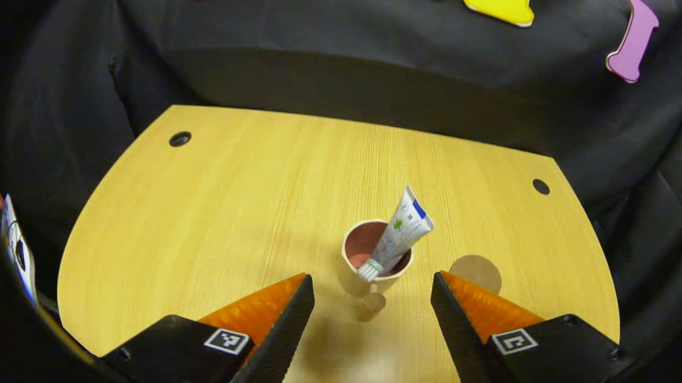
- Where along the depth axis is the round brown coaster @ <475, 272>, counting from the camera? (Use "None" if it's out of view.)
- 319 millimetres
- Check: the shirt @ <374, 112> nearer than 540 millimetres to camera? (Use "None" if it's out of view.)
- None
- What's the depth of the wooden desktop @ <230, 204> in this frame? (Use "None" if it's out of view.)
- 369 millimetres
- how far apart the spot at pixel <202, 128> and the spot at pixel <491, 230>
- 609 millimetres
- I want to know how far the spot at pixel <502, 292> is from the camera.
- 294 millimetres
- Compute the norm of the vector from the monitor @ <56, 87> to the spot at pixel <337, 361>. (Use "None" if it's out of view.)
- None
